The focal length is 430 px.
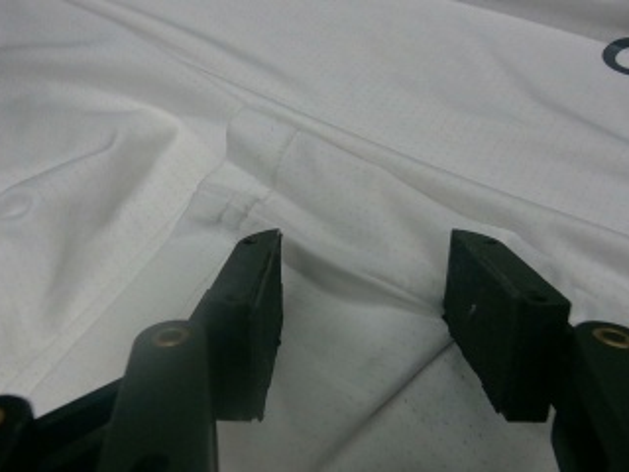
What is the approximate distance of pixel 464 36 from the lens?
16.0 centimetres

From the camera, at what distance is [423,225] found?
10.4cm

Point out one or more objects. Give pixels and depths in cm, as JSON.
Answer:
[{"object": "shirt", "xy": [354, 166], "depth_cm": 12.3}]

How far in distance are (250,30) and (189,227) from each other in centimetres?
9.7

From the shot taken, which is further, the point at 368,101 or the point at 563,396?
the point at 368,101

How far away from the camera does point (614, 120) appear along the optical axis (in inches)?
5.42

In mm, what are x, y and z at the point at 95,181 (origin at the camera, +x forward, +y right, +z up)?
(123, -63, 15)

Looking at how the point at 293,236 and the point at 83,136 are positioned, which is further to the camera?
the point at 83,136

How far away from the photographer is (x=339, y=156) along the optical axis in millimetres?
133

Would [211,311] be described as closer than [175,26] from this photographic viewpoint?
Yes

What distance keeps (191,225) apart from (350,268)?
0.04 metres

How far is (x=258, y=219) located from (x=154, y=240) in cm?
2.7

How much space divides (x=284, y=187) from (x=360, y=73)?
6.4 centimetres

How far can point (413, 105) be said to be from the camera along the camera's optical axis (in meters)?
0.14

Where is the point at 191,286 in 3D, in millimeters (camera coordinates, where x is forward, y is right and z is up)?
(102, -29, -12)

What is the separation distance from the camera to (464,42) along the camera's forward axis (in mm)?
158

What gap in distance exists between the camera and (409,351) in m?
0.09

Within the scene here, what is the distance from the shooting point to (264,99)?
149mm
